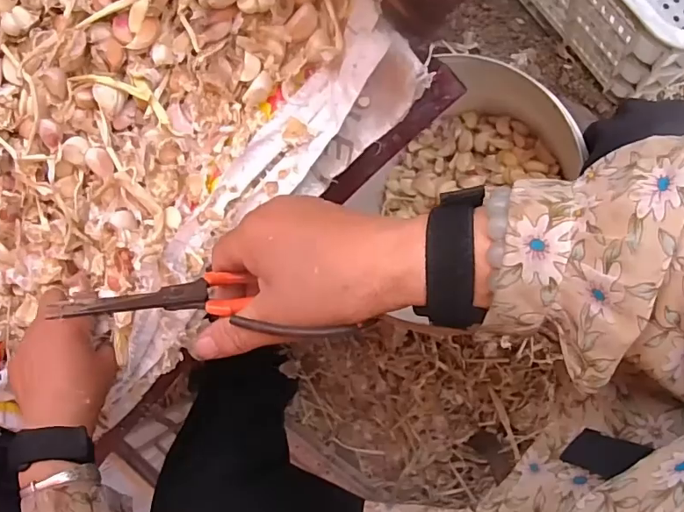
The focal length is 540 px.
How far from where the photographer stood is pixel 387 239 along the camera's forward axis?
24.6 centimetres

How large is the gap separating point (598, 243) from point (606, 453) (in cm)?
15.4

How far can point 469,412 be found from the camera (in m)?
0.696

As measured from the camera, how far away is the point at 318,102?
33.6cm

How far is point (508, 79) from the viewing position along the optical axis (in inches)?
19.17

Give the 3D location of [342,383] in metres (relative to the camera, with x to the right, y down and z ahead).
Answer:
(-0.001, 0.172, 0.718)

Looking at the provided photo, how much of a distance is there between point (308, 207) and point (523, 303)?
115mm

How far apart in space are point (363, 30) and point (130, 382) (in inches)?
12.69

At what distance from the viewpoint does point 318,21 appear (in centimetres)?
33.8

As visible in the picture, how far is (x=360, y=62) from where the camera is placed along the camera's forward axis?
0.986ft

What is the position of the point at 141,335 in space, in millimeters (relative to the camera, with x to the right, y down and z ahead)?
(-159, 59, 400)

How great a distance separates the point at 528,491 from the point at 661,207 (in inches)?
7.84

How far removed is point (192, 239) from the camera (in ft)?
1.208

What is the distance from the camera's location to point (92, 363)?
0.342 meters

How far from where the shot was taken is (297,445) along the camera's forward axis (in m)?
0.760

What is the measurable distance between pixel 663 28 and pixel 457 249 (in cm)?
32.7

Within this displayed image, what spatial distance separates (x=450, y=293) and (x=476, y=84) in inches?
14.35

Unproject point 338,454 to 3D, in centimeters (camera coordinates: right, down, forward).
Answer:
(-1.0, 29.9, 78.1)
